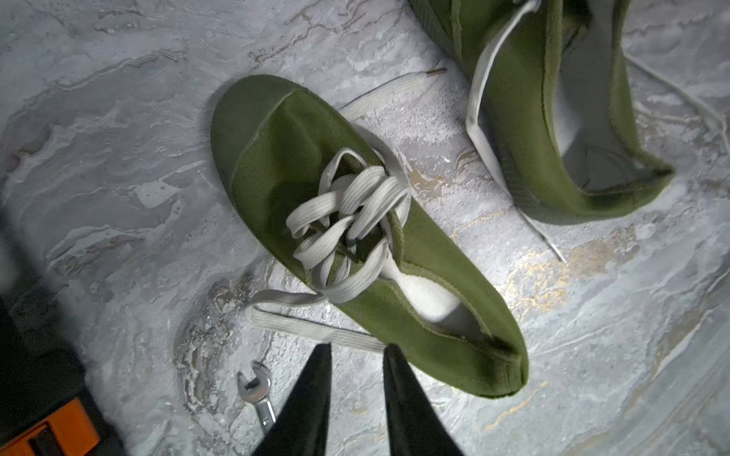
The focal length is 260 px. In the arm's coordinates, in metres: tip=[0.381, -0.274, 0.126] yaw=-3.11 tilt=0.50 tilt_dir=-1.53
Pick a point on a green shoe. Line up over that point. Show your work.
Green shoe: at (287, 160)
Where the gripper would land: (360, 297)
Offset right in the image ≈ -0.048 m
Offset up in the image ≈ 0.088 m
Image right, in the arm's axes = (cos(yaw), sin(yaw)) = (cos(-3.11), sin(-3.11)) = (-1.000, -0.032)
Image up, in the arm's axes = (-sin(yaw), cos(yaw)) = (0.032, -1.000)
Move = offset right × image right + offset up × image up = -0.048 × (-1.000, -0.032) + 0.088 × (0.032, -1.000) = (0.051, -0.086) m
New position = tip + move = (0.381, -0.274) + (0.051, -0.086) = (0.432, -0.360) m
Length of the move = √(0.051² + (-0.086)²) = 0.100 m
Lined up before the move (within 0.02 m)? 0.100 ≥ 0.02, so no
